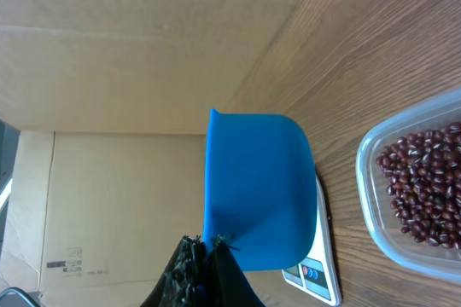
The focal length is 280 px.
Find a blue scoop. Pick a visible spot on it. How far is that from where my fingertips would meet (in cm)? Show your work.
Where the fingertips would meet: pixel (209, 253), depth ≈ 9.5 cm
Blue scoop: pixel (260, 188), depth ≈ 10.3 cm
Ahead = object depth - fingertip depth = 10.3 - 9.5 = 0.8 cm
Right of the fingertips ≈ 1.9 cm
Down from the fingertips ≈ -2.2 cm
Total distance = sqrt(ahead^2 + right^2 + down^2) = sqrt(0.8^2 + 1.9^2 + (-2.2)^2) = 3.0 cm
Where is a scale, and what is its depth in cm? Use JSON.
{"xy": [316, 268], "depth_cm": 41.0}
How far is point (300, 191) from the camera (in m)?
0.106
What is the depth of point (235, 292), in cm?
5.9
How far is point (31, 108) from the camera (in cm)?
82.7
